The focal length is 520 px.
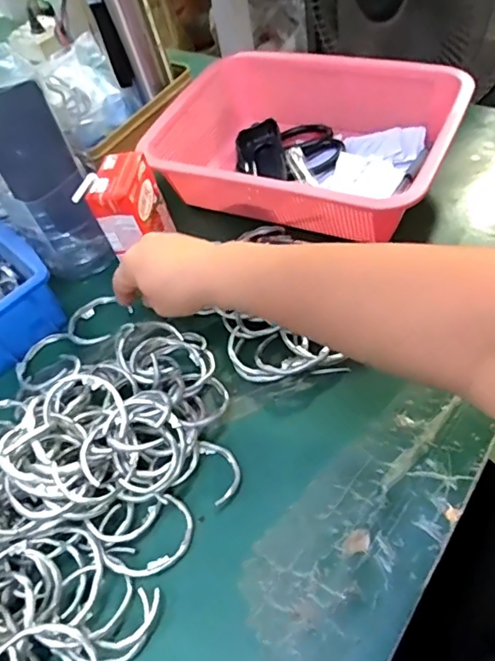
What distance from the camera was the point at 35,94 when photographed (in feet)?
1.53

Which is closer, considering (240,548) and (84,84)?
(240,548)

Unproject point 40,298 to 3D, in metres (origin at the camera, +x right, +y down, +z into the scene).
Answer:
(-0.194, -0.030, 0.486)

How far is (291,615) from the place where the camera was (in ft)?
1.09

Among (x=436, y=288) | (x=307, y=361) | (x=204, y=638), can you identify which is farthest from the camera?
(x=307, y=361)

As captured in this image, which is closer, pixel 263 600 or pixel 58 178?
pixel 263 600

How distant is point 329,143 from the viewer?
0.57m

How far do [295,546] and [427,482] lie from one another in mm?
103

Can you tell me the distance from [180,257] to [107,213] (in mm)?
116

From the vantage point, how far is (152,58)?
642mm

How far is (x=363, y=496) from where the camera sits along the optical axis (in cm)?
36.8

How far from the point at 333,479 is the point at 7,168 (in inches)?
16.31

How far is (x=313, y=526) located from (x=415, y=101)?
44.1 cm

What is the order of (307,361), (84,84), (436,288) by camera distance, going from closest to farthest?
(436,288) < (307,361) < (84,84)

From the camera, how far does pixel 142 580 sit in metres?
0.35

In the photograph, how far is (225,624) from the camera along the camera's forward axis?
1.092ft

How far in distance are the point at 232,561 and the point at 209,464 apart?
0.245 ft

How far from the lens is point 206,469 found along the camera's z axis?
403 mm

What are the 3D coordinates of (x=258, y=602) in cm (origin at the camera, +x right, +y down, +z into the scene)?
(0.7, 17.8, 33.9)

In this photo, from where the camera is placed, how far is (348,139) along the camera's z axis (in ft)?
1.93

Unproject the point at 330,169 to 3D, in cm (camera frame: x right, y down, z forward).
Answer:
(8.7, -16.8, 54.2)

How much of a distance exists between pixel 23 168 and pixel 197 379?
0.883 ft
